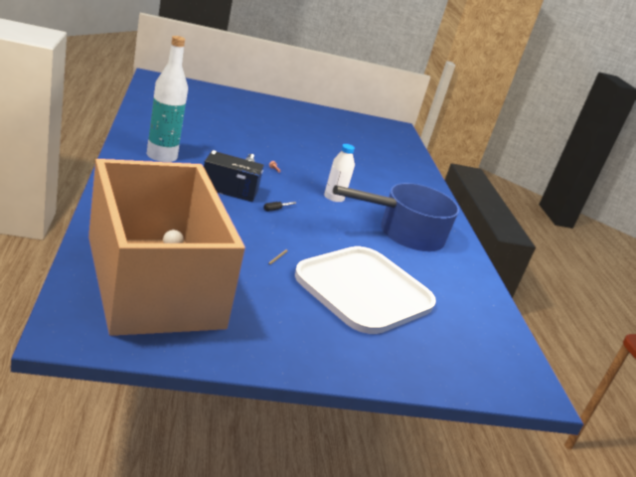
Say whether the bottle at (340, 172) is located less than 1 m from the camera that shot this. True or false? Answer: False
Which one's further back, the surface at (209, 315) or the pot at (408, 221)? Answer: The pot at (408, 221)
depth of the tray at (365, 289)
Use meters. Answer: ~1.42 m
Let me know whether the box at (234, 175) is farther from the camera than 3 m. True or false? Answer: False
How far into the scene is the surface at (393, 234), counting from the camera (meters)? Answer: ~1.64 m
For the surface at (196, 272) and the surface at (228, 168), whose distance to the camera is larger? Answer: The surface at (228, 168)
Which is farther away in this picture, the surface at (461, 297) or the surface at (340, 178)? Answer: The surface at (340, 178)
